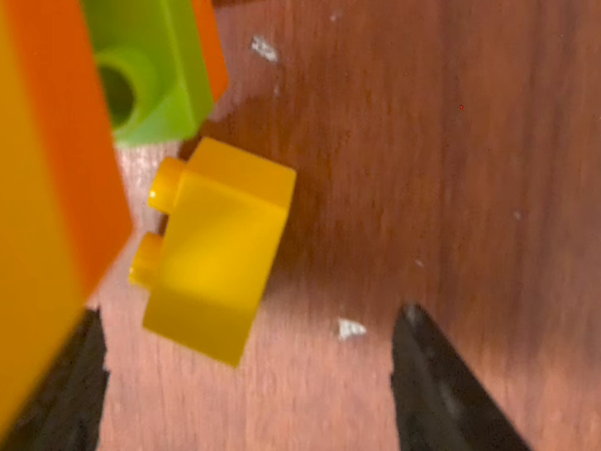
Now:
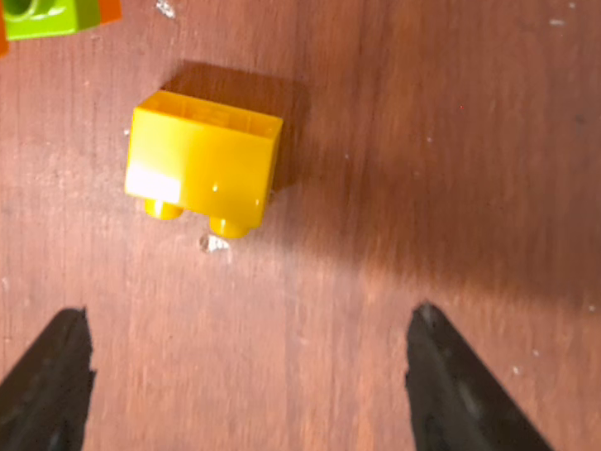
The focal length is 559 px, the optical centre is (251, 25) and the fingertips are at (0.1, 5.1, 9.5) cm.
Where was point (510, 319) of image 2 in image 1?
out of view
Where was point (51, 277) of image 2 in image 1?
[144, 378]
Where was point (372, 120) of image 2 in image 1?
[550, 168]
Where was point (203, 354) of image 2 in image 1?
out of view
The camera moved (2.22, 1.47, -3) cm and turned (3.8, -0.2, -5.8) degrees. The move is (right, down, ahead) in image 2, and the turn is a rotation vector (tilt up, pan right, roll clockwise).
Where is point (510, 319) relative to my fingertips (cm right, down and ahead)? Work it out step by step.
In image 1: out of view, so can't triangulate
Depth by eye ~ 12.3 cm
Right of the camera ~ 5.7 cm
Down from the camera ~ 6.0 cm
Offset = (right, down, depth) - fingertips = (5.7, 6.0, 12.3) - (0.1, 5.1, 9.5) = (5.6, 0.9, 2.8) cm
Between the fingers? no
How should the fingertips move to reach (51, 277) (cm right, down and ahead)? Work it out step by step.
In image 1: (144, 378)
Lens distortion: small
With the camera's turn undone = (144, 378) rotated by (-3.8, 0.2, 5.8) degrees = (103, 418)
Shift in y = 418 - 277 = 141 px
Pixels from centre = 418 - 25 = 393 px
Depth = (focal length * move down - pixels from centre * move ahead) / shift = (559 * 1.47 - 393 * (-3)) / 141 = (821.73 - (-1179)) / 141 = 2000.73 / 141 = 14.2 cm
Right of the camera ~ -5.1 cm
Down from the camera ~ 6.0 cm
Offset = (right, down, depth) - fingertips = (-5.1, 6.0, 14.2) - (0.1, 5.1, 9.5) = (-5.2, 0.9, 4.7) cm
Between the fingers? no
